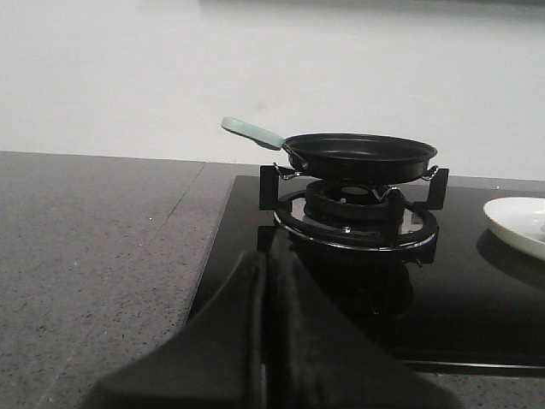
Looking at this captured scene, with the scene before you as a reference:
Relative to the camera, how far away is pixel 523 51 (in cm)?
67.9

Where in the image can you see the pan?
(358, 156)

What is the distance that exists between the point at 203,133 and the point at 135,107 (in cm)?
12.2

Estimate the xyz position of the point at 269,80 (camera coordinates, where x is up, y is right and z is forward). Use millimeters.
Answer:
(209, -6, 700)

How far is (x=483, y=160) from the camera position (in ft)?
2.44

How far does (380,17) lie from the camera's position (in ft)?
2.18

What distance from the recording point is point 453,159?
0.74 meters

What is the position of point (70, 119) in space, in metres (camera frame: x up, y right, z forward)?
(0.147, -0.349, 0.724)

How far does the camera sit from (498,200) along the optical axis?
1.651 feet

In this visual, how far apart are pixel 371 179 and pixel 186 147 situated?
0.43 m

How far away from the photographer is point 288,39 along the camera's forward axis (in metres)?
0.68

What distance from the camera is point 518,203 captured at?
0.51 m

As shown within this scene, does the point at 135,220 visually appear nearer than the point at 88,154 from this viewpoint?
Yes

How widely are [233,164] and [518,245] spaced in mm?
463

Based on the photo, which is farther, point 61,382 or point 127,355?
point 127,355

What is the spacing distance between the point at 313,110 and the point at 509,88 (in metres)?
0.33

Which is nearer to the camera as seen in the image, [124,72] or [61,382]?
[61,382]

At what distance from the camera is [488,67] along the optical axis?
0.69 meters
